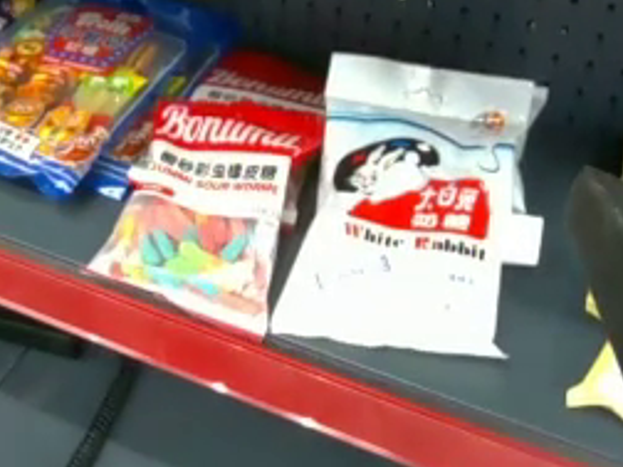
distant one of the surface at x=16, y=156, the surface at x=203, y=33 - the surface at x=203, y=33
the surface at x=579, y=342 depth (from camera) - 525mm
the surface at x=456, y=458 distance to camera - 496mm
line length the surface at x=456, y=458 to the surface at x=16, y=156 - 356mm
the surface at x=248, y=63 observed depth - 706mm
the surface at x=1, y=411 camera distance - 913mm
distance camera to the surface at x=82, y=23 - 673mm
